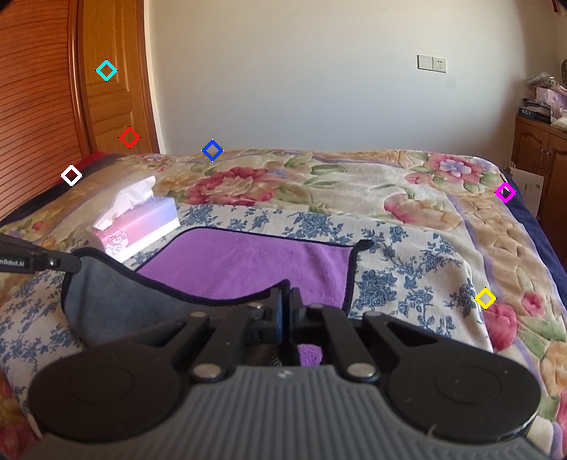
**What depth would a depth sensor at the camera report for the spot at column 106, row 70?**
I'd estimate 1.147m.

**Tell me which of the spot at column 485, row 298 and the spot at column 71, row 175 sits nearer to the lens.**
The spot at column 485, row 298 is closer.

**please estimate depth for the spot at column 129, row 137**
That's 1.507m.

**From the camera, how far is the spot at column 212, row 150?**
Somewhere near 1.736m.

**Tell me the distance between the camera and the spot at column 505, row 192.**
0.503m from the camera.

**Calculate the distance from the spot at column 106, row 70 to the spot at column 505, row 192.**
They're about 2.075m apart.

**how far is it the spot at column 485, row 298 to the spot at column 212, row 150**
It's about 1.792m.

